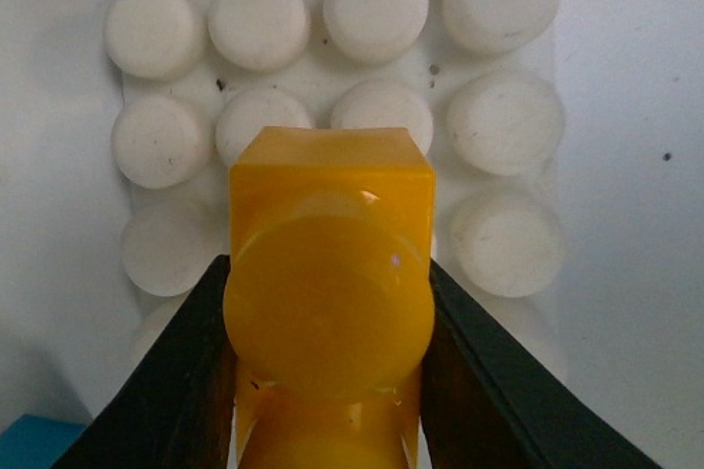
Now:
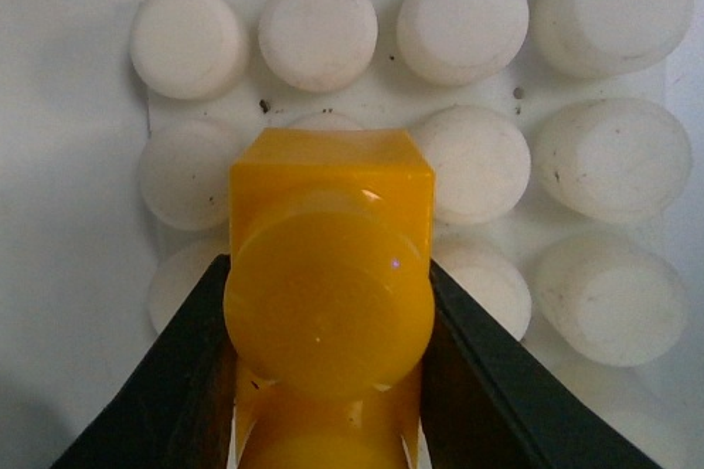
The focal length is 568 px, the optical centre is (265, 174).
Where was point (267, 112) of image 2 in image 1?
[222, 90]
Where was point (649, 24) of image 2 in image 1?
[522, 8]
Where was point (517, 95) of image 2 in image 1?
[433, 72]
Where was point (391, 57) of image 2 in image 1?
[325, 40]
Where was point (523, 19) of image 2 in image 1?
[423, 5]
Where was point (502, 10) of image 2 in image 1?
out of view
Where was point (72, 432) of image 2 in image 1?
[63, 373]
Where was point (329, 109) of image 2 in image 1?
[274, 86]
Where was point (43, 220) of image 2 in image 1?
[37, 187]
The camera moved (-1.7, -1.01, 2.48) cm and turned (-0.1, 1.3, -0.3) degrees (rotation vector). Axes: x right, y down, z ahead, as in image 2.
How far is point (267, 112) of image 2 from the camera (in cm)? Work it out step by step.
In image 1: (222, 90)
Lens distortion: small
With the camera's turn undone = (222, 90) rotated by (0.1, -1.3, 0.3) degrees = (209, 89)
Shift in x = 209 - 267 = -58 px
Pixels from centre = 209 - 265 = -56 px
Depth = (focal length × move right - pixels from centre × move ahead) / shift = (568 × (-1.7) - (-56) × 2.48) / (-58) = (-965.6 - (-138.88)) / (-58) = -826.72 / (-58) = 14.3 cm
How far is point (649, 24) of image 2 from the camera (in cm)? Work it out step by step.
In image 1: (522, 8)
Lens distortion: small
With the camera's turn undone = (522, 8) rotated by (0.1, -1.3, 0.3) degrees = (508, 10)
Shift in x = 508 - 649 = -141 px
Pixels from centre = 508 - 265 = 243 px
Depth = (focal length × move right - pixels from centre × move ahead) / shift = (568 × (-1.7) - 243 × 2.48) / (-141) = (-965.6 - 602.64) / (-141) = -1568.24 / (-141) = 11.1 cm
